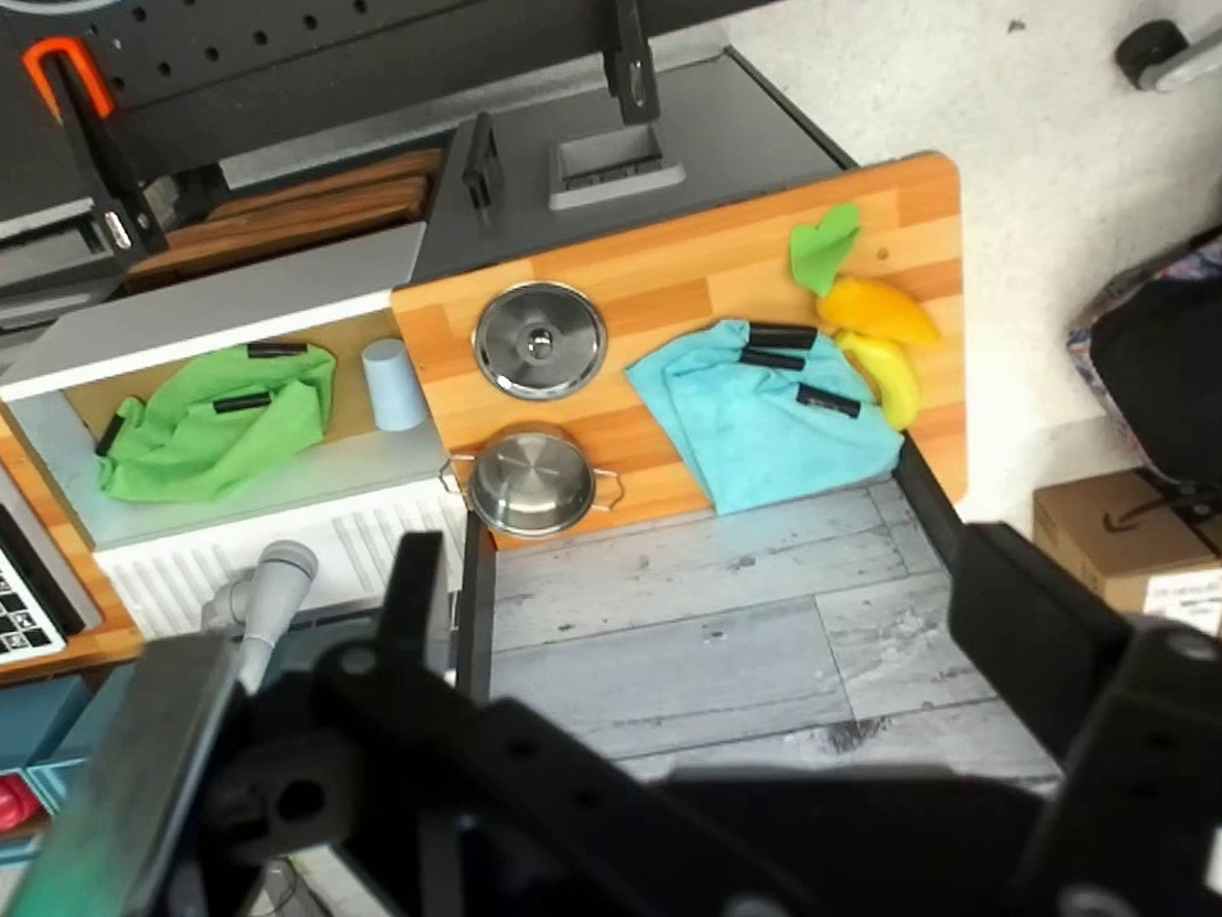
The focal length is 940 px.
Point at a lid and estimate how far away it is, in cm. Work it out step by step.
Location: (542, 333)
Edges: (473, 340), (606, 340)
Size in the image = 606 - 473 = 133 px
Real size ≈ 9.8 cm
Depth = focal length * real size / size in the image = 940 * 9.8 / 133 = 69.3 cm
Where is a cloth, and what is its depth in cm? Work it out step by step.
Location: (770, 448)
Edges: (712, 328), (819, 490)
Size in the image = sqrt((819 - 712)^2 + (490 - 328)^2) = 194 px
Real size ≈ 15.1 cm
Depth = focal length * real size / size in the image = 940 * 15.1 / 194 = 73.2 cm
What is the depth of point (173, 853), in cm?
8.3
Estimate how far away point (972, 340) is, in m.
1.33
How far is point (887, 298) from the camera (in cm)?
64.0
